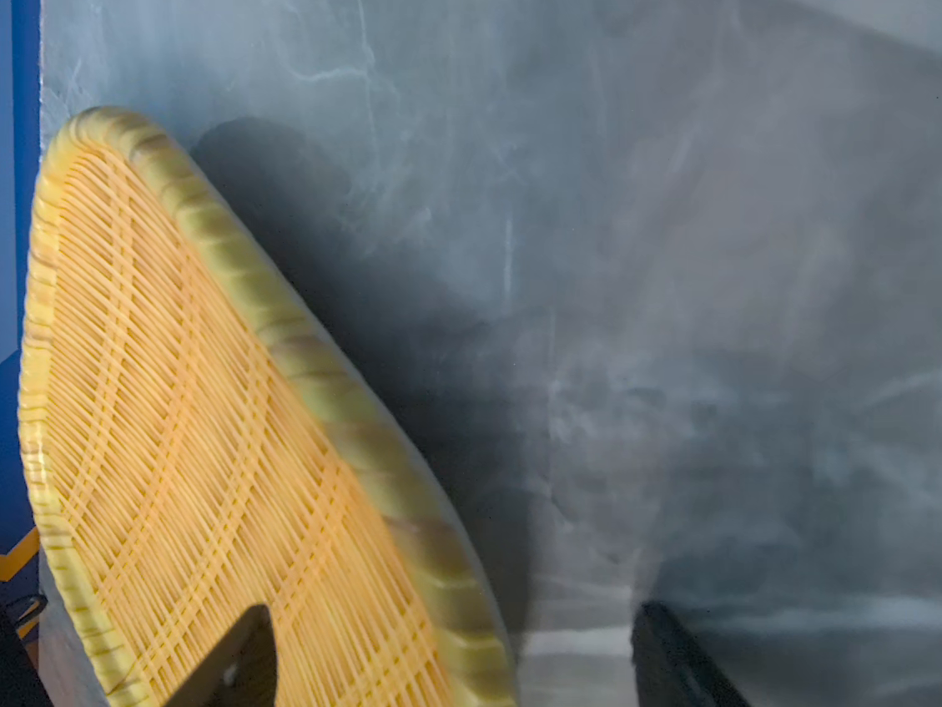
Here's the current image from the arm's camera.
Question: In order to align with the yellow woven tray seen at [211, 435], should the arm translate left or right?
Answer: Left

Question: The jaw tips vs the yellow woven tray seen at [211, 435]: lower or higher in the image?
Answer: Lower

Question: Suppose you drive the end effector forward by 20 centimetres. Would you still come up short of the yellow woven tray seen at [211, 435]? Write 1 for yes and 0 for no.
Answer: 0

